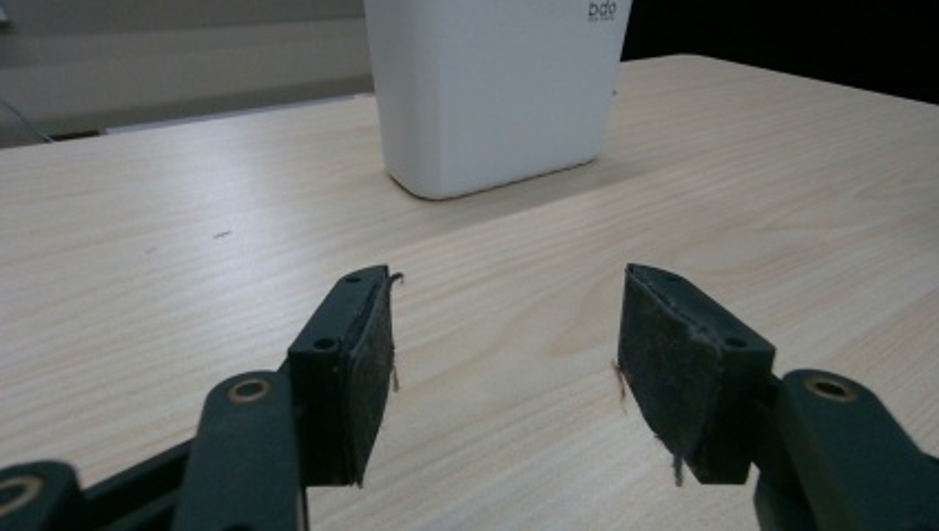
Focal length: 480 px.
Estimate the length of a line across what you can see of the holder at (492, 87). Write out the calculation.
Physical span: about 14.3 cm
Edge pixels: (377, 99), (612, 99)
Span in pixels = 612 - 377 = 235 px
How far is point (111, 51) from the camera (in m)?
1.205
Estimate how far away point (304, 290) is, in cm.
20.7
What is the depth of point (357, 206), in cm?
27.1
